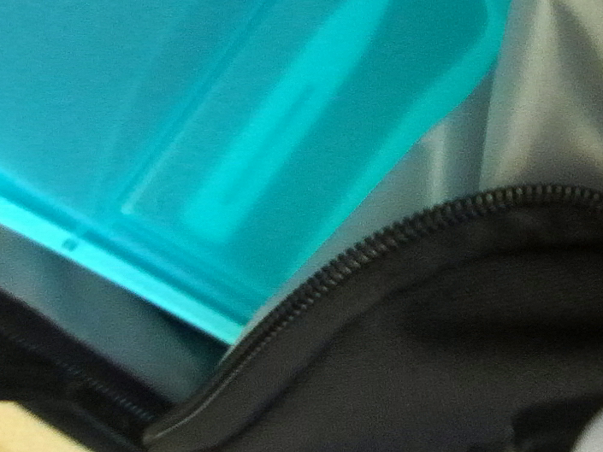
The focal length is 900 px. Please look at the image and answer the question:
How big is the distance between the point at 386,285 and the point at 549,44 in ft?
0.19

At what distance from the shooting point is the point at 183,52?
231mm

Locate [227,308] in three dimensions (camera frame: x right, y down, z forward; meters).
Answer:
(-0.019, 0.022, 0.252)

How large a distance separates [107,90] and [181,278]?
0.05 m

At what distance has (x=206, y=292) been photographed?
0.821 ft

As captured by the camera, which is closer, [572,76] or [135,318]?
[572,76]

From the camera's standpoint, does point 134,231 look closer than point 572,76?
No

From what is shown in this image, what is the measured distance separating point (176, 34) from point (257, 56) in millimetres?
21

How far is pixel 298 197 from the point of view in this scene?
0.25m

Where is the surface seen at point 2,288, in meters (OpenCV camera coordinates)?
(-0.075, 0.015, 0.247)

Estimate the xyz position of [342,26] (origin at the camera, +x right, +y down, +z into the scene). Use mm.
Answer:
(11, -53, 236)

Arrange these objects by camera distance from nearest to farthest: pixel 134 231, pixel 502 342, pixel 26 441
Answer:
pixel 502 342 → pixel 134 231 → pixel 26 441

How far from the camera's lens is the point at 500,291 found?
15.0cm

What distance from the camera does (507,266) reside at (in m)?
0.15

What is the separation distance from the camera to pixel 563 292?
0.483ft

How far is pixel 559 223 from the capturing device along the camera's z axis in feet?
0.48

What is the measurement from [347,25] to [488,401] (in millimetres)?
120

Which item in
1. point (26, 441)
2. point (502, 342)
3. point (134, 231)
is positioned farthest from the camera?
point (26, 441)

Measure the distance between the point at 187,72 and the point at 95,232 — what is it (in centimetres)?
4.7

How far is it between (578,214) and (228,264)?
0.12m

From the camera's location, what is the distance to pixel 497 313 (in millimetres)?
151

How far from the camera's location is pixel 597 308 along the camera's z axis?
146 mm
